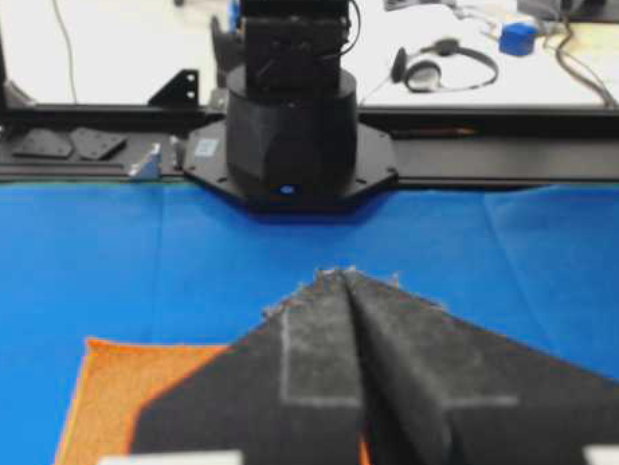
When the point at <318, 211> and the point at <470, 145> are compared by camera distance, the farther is the point at <470, 145>.
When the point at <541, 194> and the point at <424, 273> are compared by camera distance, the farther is the point at <541, 194>.
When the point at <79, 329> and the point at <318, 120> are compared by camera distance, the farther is the point at <318, 120>.
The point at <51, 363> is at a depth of 57.2 cm.
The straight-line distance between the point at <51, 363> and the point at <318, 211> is 26.5 cm.
